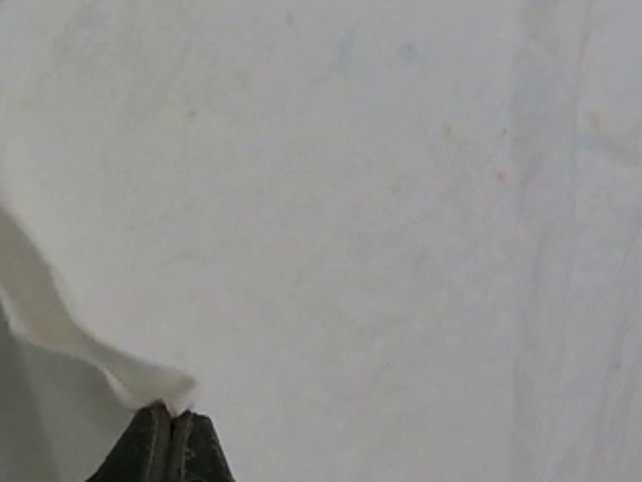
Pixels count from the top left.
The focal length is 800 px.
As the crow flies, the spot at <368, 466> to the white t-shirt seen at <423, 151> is thirteen centimetres.
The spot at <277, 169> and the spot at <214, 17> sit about five centimetres from each other.
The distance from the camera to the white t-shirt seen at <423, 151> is thirty-three centimetres.
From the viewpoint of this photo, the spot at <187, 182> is twenty-four centimetres away.
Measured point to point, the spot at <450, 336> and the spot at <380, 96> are twelve centimetres apart.
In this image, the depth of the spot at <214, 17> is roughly twenty-four centimetres.
